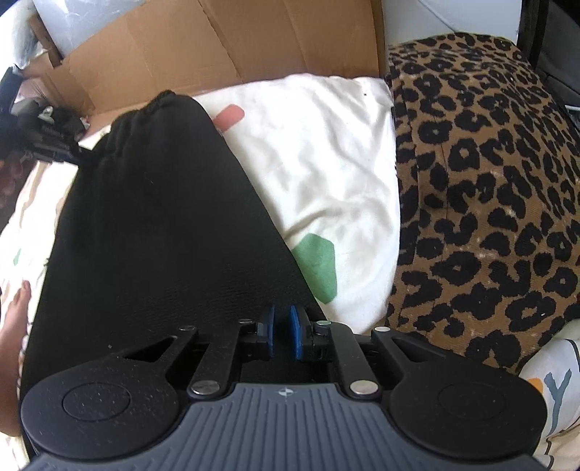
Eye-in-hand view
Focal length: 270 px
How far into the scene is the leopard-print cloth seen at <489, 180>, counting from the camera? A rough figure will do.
13cm

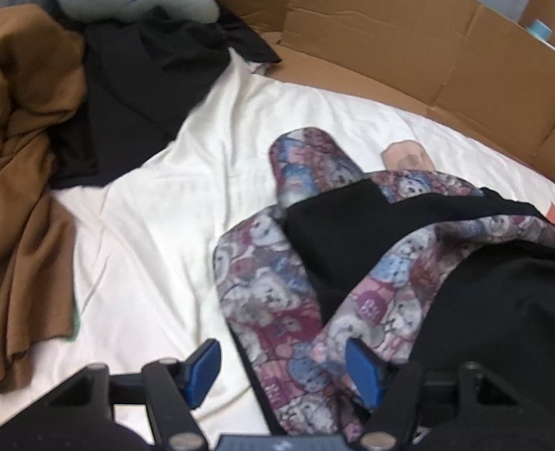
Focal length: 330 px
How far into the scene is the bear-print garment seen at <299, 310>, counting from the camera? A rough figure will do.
21cm

